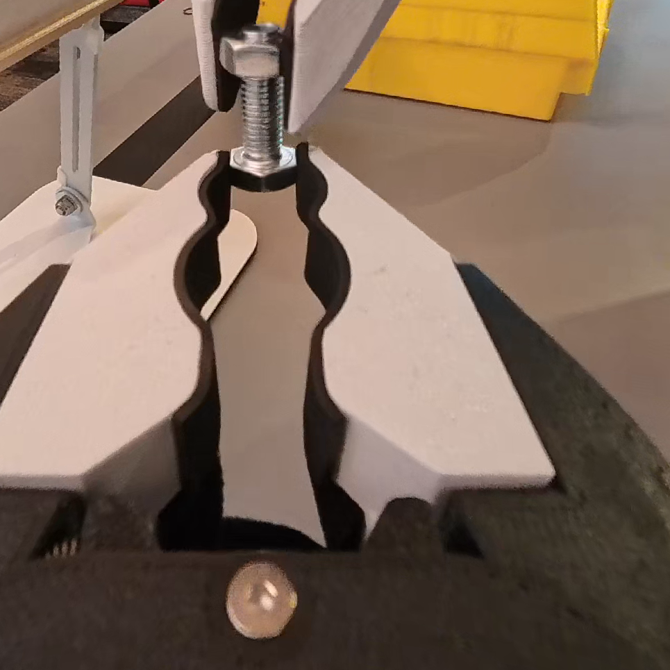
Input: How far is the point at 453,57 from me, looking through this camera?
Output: Approximately 37.1 centimetres
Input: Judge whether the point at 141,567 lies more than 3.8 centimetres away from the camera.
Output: Yes
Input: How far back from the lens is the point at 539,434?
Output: Approximately 7.5 centimetres
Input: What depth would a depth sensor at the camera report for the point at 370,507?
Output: Approximately 8.1 centimetres
